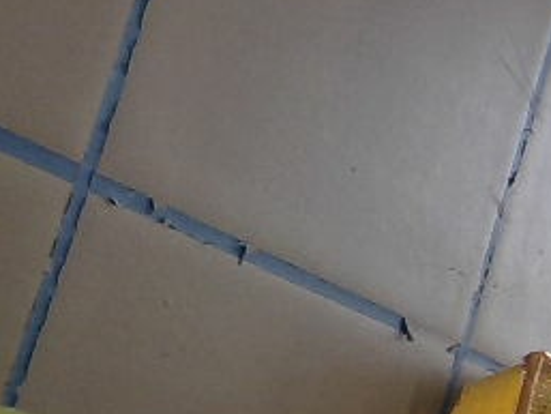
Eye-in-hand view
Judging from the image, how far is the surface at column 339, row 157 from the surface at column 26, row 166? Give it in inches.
The distance is about 9.2 in.
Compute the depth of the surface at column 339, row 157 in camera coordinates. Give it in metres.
0.618 m or so.
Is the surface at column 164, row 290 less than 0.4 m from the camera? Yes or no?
No
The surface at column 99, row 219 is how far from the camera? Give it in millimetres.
Approximately 475 mm.
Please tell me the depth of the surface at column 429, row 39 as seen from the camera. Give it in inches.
About 26.6 in.
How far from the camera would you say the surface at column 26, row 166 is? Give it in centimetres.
43.7 cm from the camera.
